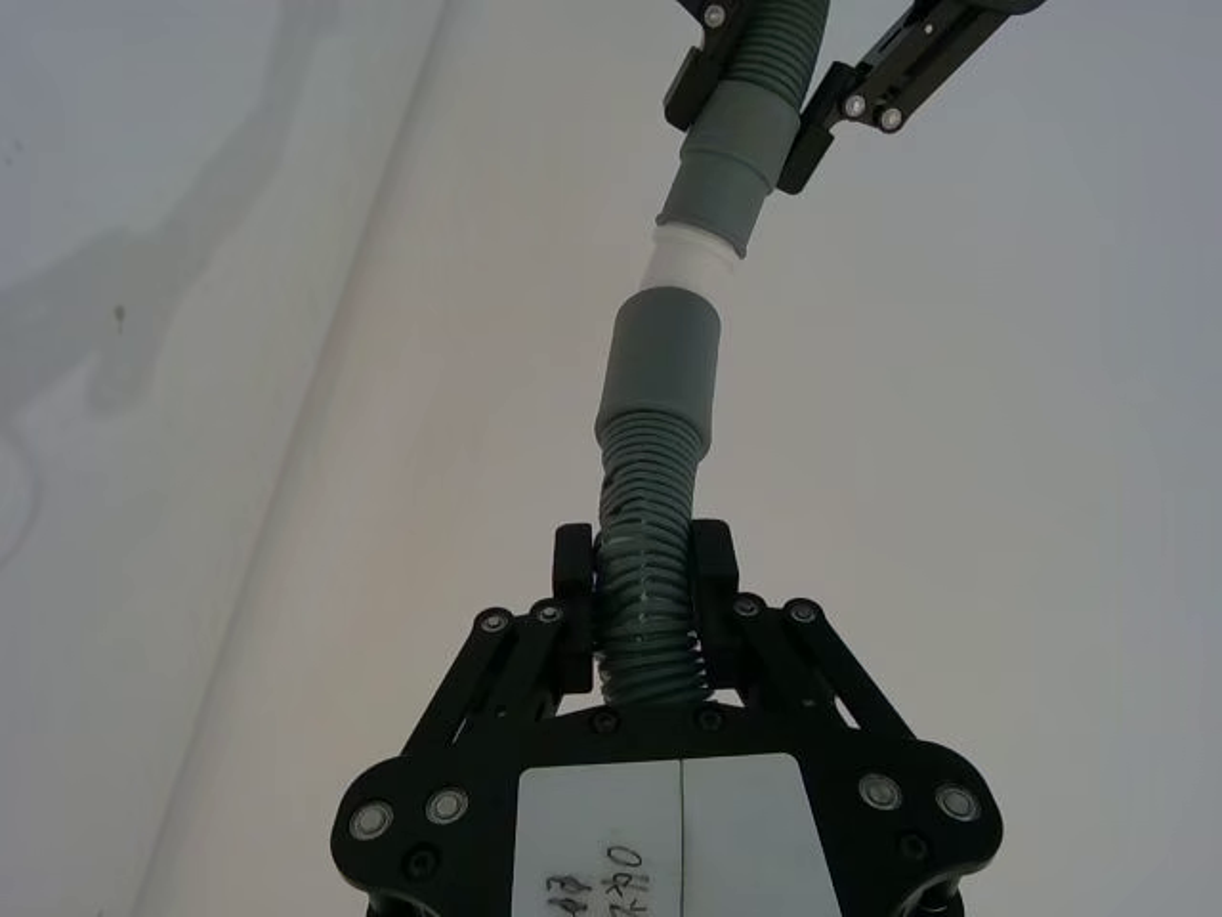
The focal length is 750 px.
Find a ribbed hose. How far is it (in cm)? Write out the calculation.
Location: (652, 449)
Opposite edges: (599, 558), (686, 556)
Span in pixels = √((686 − 599)² + (558 − 556)²) = 87 px
Real span ≈ 1.9 cm
Depth = focal length × real span ÷ span in pixels = 750 × 1.9 ÷ 87 = 16.4 cm
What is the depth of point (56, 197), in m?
0.179
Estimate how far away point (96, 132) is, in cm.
18.4
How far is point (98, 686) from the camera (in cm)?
25.2
